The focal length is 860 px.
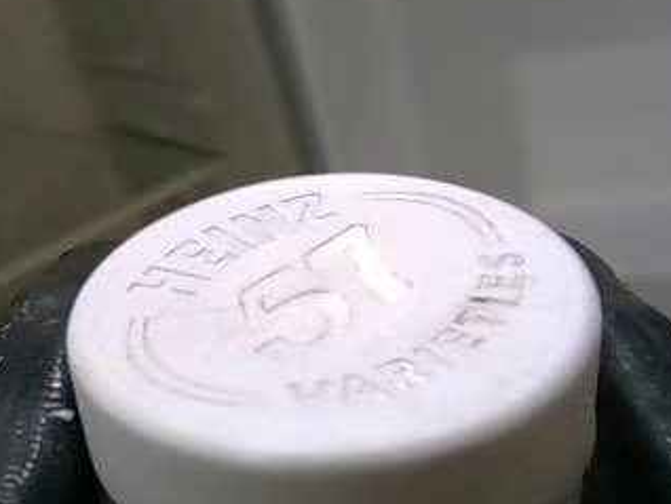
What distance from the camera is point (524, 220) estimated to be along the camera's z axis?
0.257ft

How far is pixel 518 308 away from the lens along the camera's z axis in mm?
64

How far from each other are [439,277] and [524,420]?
0.014 m

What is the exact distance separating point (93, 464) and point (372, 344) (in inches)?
0.89

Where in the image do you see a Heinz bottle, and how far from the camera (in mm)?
(334, 367), 59 mm

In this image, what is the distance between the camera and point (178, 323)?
63mm

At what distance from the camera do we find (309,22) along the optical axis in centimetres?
46.0

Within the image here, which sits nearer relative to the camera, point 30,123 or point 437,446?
point 437,446

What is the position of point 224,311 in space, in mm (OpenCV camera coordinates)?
(-8, 4, 64)

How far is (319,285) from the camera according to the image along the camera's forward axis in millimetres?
67

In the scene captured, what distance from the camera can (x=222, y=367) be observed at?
59mm

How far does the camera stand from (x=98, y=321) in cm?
6.4

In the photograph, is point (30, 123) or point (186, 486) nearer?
point (186, 486)

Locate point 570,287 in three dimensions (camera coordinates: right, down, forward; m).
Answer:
(0.017, 0.003, 0.066)

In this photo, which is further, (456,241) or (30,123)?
(30,123)

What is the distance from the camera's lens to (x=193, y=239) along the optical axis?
77 mm

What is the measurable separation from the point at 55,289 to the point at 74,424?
0.066 feet

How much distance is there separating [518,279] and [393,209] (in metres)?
0.013
